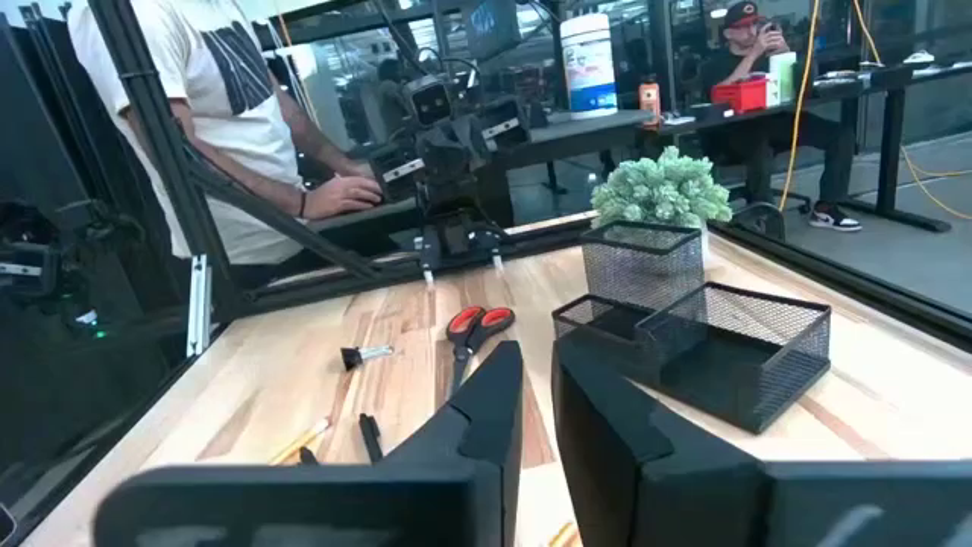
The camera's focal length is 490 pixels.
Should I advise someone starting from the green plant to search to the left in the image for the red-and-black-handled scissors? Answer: yes
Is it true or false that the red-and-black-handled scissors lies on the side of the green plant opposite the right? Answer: true
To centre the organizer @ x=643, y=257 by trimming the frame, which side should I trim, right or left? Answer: left
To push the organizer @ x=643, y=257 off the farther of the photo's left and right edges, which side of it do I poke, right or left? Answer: right
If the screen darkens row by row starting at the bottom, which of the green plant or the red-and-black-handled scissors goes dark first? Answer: the red-and-black-handled scissors
